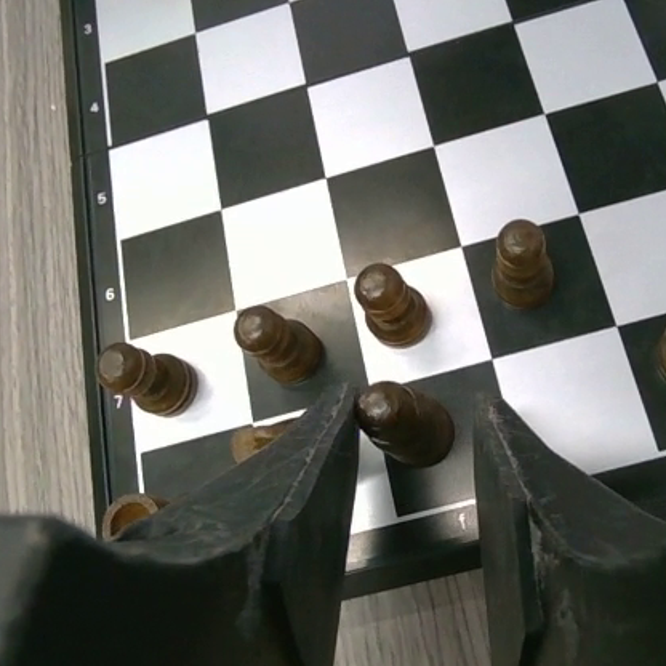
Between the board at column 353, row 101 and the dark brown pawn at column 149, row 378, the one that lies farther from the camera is the board.
